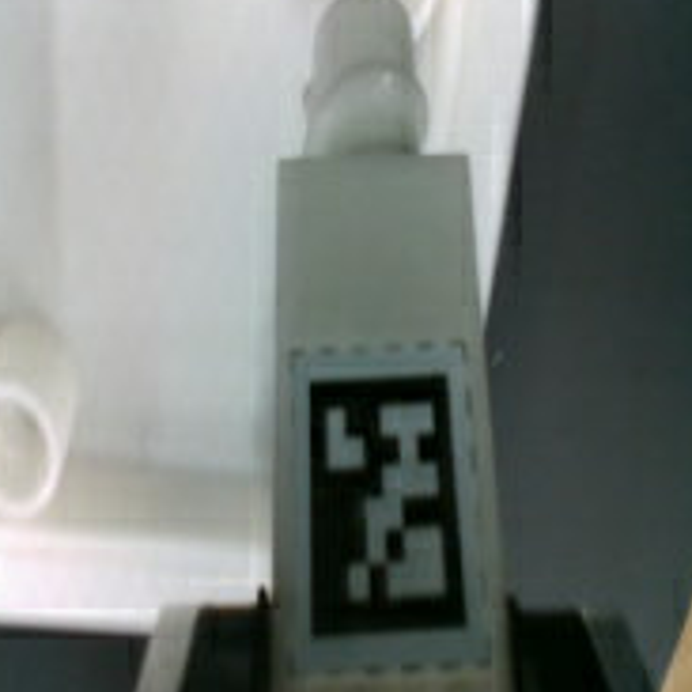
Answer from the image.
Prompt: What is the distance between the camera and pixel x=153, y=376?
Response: 23.8 cm

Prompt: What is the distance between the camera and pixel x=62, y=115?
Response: 20.4 cm

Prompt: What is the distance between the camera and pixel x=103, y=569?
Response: 24.1 cm

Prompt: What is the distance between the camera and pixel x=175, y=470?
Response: 25.2 cm

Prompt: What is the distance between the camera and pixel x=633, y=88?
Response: 22.1 cm

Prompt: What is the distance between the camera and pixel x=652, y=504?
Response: 29.0 cm

